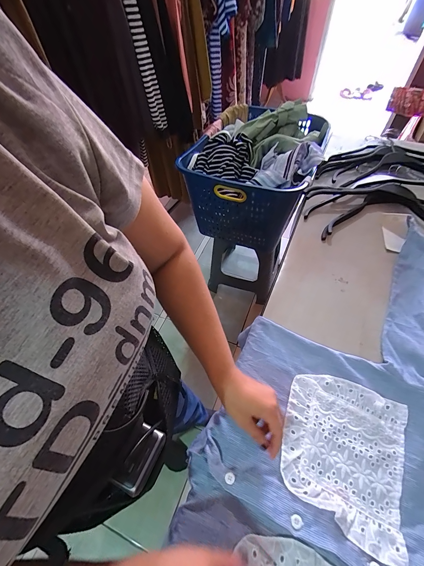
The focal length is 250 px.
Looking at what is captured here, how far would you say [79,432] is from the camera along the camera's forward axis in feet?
0.559

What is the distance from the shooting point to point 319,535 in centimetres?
32.3

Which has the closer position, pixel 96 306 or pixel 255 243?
pixel 96 306

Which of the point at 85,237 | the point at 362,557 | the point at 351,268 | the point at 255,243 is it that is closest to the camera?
the point at 85,237

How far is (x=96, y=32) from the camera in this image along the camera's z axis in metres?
0.753

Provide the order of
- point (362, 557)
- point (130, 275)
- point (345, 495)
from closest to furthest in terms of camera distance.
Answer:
point (130, 275), point (362, 557), point (345, 495)

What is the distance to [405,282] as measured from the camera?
0.545 m

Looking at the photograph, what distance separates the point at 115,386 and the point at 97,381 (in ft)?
0.070

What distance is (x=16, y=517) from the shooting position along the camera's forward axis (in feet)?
0.462

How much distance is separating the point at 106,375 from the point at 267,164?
33.62 inches

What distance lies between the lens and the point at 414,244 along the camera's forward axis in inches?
23.13

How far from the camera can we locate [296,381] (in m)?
0.445

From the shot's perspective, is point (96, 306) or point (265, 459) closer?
point (96, 306)

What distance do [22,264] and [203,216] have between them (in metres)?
0.807

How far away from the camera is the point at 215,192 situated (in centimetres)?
79.3

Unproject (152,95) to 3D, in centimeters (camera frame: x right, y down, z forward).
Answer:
(-20.7, -64.9, 87.4)

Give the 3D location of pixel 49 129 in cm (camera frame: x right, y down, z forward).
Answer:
(-10.7, -10.1, 16.6)

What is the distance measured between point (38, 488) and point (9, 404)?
5.5cm

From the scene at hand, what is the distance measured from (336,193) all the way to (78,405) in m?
0.737

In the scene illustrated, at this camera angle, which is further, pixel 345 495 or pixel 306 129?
pixel 306 129

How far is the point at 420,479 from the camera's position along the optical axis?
14.32 inches

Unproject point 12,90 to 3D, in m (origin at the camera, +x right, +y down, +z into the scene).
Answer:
(-0.120, -0.116, 0.152)

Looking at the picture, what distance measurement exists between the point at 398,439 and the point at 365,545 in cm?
14.9
